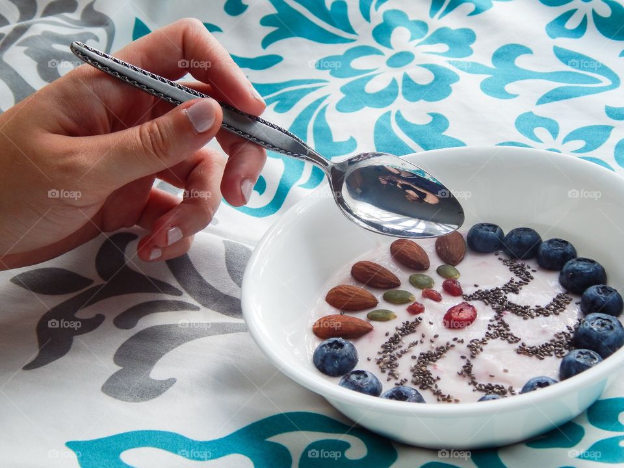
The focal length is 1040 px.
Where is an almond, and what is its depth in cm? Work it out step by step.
Position in the image: (340, 327)
Edge pixels: (312, 327), (372, 326)
Size in pixels = sqrt((372 - 312)^2 + (327 - 326)^2) = 60 px
True size: about 2.3 cm
Depth = focal length * true size / size in pixels = 1040 * 2.3 / 60 = 39.9 cm
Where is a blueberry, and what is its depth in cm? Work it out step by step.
Position in the image: (403, 394)
Edge pixels: (383, 392), (424, 398)
Size in pixels = sqrt((424 - 383)^2 + (398 - 392)^2) = 41 px
True size: about 1.4 cm
Depth = focal length * true size / size in pixels = 1040 * 1.4 / 41 = 35.5 cm
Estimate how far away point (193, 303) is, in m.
0.431
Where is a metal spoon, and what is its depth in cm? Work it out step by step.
Position in the image: (350, 179)
Edge pixels: (71, 45), (461, 224)
Size in pixels = sqrt((461 - 71)^2 + (224 - 45)^2) = 429 px
True size: about 17.4 cm
Depth = focal length * true size / size in pixels = 1040 * 17.4 / 429 = 42.2 cm
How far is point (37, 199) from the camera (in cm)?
40.0
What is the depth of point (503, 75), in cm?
55.2
